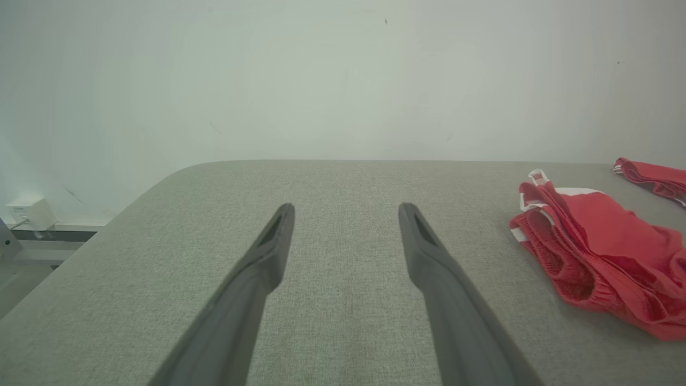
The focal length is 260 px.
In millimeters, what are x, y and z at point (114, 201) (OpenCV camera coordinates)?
(-649, -9, 711)

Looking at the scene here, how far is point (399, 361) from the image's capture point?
192mm

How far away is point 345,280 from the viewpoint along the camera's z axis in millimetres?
248

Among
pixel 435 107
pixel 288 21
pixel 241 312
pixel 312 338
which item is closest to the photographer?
pixel 241 312

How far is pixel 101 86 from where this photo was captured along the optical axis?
569 mm

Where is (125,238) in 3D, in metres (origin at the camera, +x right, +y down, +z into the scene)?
(-0.263, 0.041, 0.304)

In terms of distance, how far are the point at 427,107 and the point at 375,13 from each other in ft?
0.76

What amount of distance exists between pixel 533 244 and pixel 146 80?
783mm

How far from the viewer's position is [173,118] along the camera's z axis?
61.0 cm

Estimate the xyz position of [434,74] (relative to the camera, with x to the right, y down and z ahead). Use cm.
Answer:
(20.7, -29.7, 58.4)

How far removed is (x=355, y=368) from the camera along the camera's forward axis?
0.19 m

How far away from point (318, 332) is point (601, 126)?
88.1 cm

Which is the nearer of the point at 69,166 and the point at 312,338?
the point at 312,338

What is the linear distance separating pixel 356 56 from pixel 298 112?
181 millimetres

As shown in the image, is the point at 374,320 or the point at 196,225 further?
the point at 196,225

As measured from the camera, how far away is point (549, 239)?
0.836 feet

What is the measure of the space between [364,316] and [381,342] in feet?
0.08

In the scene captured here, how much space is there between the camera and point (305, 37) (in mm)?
543

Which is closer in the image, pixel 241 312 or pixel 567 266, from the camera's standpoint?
pixel 241 312

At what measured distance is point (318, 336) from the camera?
0.21m

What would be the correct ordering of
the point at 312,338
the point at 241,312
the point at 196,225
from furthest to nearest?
the point at 196,225
the point at 312,338
the point at 241,312

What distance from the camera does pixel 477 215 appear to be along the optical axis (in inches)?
12.92

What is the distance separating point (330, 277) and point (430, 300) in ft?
0.59
